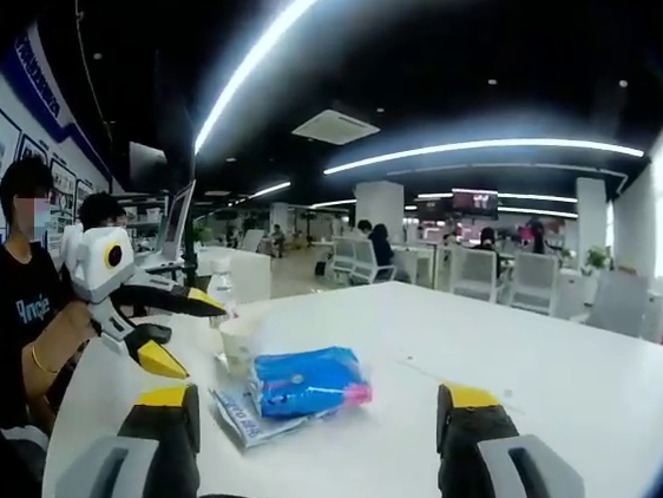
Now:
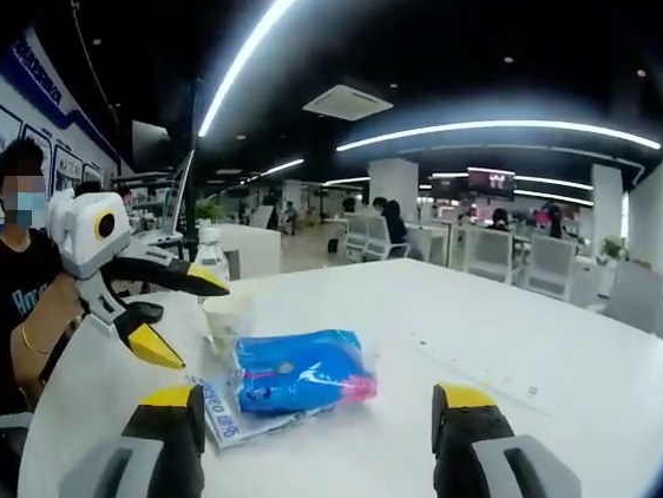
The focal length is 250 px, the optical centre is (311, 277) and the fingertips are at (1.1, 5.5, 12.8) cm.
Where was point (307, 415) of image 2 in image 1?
[315, 418]
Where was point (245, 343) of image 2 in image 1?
[262, 360]
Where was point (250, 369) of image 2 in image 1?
[268, 381]
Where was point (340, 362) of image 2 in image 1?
[340, 374]
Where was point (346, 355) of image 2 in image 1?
[345, 368]
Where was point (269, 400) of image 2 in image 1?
[286, 405]
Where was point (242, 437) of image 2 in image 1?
[264, 436]
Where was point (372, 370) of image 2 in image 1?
[368, 379]
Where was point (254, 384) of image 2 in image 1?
[271, 393]
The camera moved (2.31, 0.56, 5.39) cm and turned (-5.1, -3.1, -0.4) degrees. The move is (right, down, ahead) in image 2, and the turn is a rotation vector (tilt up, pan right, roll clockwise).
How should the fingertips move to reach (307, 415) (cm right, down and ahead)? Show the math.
In image 1: (315, 418)
Lens distortion: too large to triangulate
Depth ≈ 21.8 cm
Right of the camera ≈ -0.5 cm
Down from the camera ≈ 13.5 cm
From the fingertips = (right, down, depth) − fingertips = (-0.5, 13.5, 21.8) − (1.1, 5.5, 12.8) = (-1.6, 8.0, 9.0) cm
Between the fingers? no
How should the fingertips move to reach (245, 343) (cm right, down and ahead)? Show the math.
In image 1: (262, 360)
Lens distortion: small
With the camera's turn undone = (262, 360) rotated by (5.1, 3.1, 0.4) degrees = (276, 335)
Shift in x = 276 − 245 = 31 px
Pixels from centre = 276 − 311 = -35 px
Depth = (focal length × move right − pixels from centre × move ahead) ÷ shift = (250 × 2.31 − (-35) × 5.39) ÷ 31 = (577.5 − (-188.65)) ÷ 31 = 766.15 ÷ 31 = 24.7 cm
Right of the camera ≈ -6.9 cm
Down from the camera ≈ 6.9 cm
From the fingertips = (right, down, depth) − fingertips = (-6.9, 6.9, 24.7) − (1.1, 5.5, 12.8) = (-8.0, 1.4, 11.9) cm
Between the fingers? no
